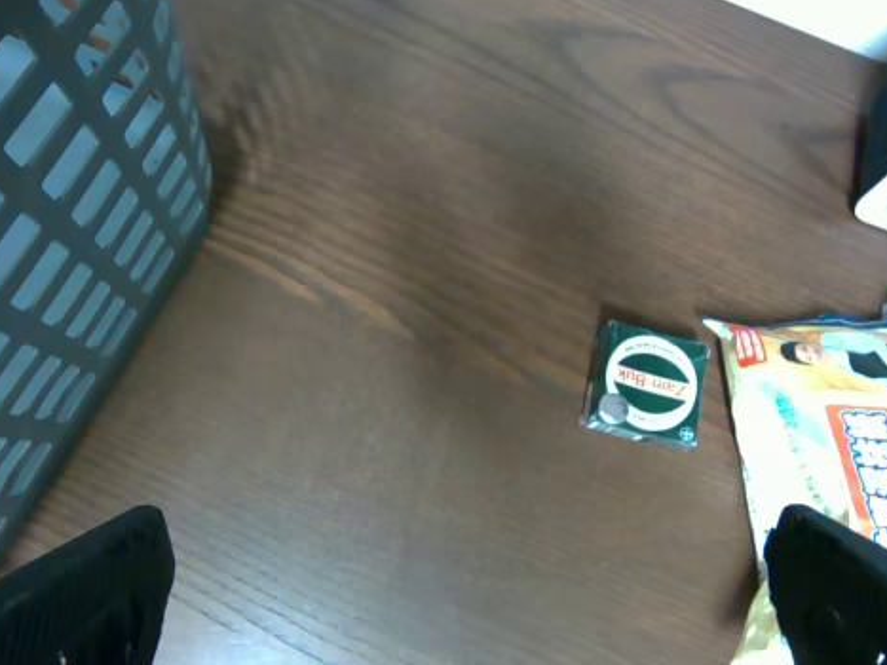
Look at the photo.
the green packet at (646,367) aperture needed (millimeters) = 64
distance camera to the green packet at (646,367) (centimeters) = 35.7
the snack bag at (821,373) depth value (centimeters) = 34.1
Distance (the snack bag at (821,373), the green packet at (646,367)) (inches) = 3.7
